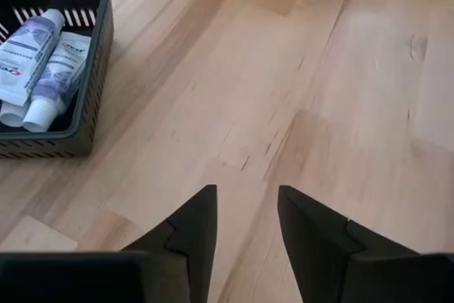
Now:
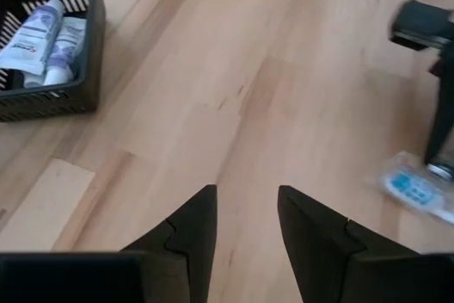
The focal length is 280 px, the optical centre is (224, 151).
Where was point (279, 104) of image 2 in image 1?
[312, 171]
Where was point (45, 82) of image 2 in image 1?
[26, 115]
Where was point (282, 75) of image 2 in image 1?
[317, 134]
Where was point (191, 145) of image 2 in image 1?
hidden
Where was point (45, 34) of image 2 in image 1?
[35, 53]
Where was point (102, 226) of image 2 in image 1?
out of view
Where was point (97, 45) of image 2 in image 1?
[99, 73]
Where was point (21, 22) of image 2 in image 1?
[8, 33]
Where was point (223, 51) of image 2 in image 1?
[248, 95]
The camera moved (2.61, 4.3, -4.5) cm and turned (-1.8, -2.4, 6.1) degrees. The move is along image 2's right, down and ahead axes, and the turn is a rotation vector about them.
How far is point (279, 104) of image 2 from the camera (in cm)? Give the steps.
In image 1: (312, 171)
Lens distortion: small
With the camera's turn undone = (312, 171) rotated by (1.8, 2.4, -6.1) degrees = (326, 152)
Parallax in y = 152 − 104 = 48 px
Pixels from centre = 152 − 151 = 1 px
Depth = (focal length × move down − pixels from centre × move ahead) ÷ parallax = (280 × 4.3 − 1 × (-4.5)) ÷ 48 = (1204 − (-4.5)) ÷ 48 = 1208.5 ÷ 48 = 25.2 cm
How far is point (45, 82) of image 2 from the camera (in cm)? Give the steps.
In image 1: (26, 115)
Lens distortion: small
With the camera's turn undone = (26, 115) rotated by (1.8, 2.4, -6.1) degrees = (39, 127)
Parallax in y = 127 − 82 = 45 px
Pixels from centre = 127 − 151 = -24 px
Depth = (focal length × move down − pixels from centre × move ahead) ÷ parallax = (280 × 4.3 − (-24) × (-4.5)) ÷ 45 = (1204 − 108) ÷ 45 = 1096 ÷ 45 = 24.4 cm
